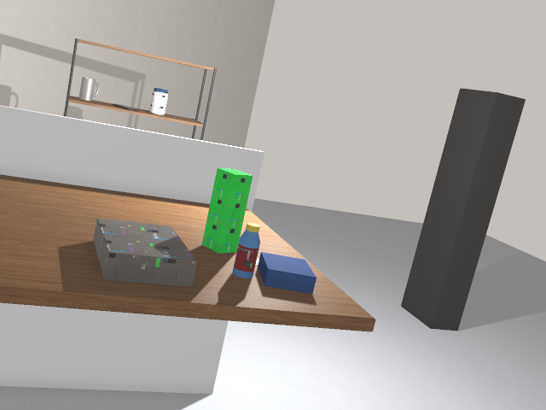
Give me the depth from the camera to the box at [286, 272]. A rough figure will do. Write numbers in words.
one hundred thirty-three centimetres
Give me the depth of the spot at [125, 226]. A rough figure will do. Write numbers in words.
one hundred thirty-four centimetres
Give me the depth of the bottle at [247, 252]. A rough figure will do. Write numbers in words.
one hundred thirty-four centimetres
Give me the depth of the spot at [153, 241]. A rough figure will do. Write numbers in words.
one hundred twenty-eight centimetres
